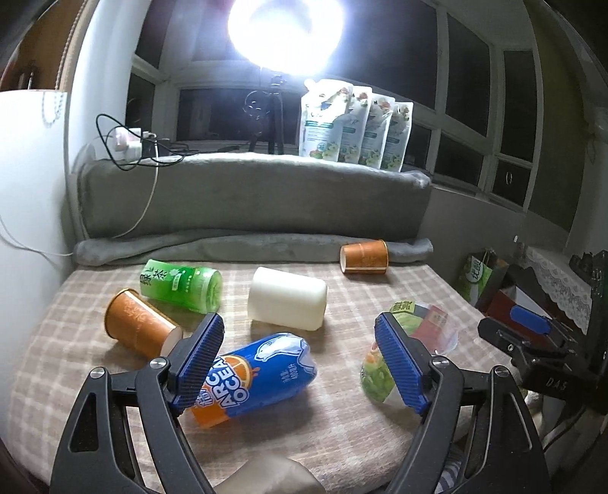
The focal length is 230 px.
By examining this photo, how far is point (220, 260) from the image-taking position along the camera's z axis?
438mm

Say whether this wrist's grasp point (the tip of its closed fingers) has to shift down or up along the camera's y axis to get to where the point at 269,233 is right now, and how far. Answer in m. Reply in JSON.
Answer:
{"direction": "up", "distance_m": 0.073}

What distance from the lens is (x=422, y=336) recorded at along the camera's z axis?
19.6cm

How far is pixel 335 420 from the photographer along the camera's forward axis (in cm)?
19.1

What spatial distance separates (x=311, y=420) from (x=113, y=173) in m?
0.521

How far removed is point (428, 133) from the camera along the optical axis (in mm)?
1223

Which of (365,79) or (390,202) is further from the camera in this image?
(365,79)

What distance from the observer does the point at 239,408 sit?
0.529 feet

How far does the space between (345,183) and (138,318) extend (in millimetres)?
431

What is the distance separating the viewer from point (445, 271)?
66.5cm

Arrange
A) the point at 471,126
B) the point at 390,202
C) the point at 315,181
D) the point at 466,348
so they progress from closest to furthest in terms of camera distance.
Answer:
1. the point at 466,348
2. the point at 315,181
3. the point at 390,202
4. the point at 471,126

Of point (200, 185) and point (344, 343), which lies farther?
point (200, 185)

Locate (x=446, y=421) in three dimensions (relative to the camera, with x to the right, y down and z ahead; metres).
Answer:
(0.041, 0.047, 0.043)

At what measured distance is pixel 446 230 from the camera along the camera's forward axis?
58.5 centimetres

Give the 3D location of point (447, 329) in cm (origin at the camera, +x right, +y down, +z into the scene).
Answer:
(14.9, 7.6, 19.3)

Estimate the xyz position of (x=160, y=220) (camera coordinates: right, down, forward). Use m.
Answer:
(-0.281, -0.066, 0.412)

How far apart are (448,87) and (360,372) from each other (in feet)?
5.752

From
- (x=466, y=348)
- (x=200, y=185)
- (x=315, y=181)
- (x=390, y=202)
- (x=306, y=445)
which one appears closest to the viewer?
(x=306, y=445)

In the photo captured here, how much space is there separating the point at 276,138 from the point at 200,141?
0.772 metres

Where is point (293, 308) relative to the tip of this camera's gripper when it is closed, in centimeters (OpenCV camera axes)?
(-0.6, 3.2, 14.6)

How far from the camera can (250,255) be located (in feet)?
1.463

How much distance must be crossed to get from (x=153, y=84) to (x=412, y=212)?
1.195 meters

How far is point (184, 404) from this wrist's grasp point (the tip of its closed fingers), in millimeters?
82

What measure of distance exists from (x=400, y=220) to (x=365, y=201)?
116 millimetres

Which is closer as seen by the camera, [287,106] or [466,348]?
[466,348]

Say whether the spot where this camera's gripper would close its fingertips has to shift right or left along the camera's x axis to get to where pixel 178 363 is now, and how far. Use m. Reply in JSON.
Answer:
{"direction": "left", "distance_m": 0.044}

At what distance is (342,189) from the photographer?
466 mm
